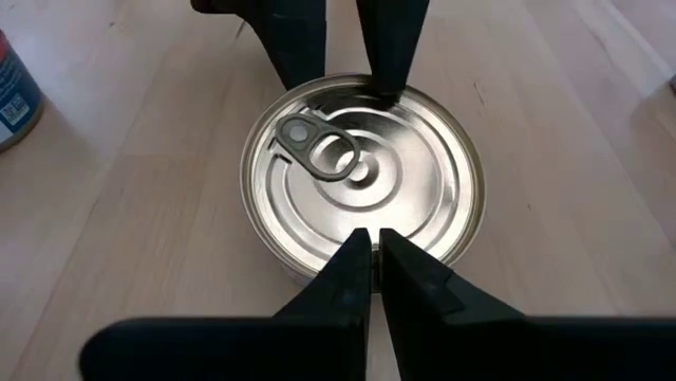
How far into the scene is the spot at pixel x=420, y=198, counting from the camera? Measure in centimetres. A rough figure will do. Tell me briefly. From the lens, the spot at pixel x=420, y=198 is about 11 centimetres away.
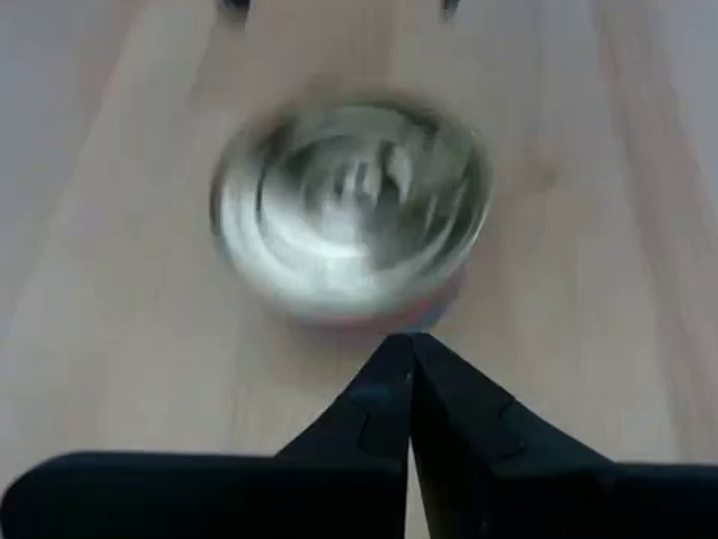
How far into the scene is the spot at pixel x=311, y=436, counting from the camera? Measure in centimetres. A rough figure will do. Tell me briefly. From the lens, the spot at pixel x=311, y=436 is about 6 centimetres away.
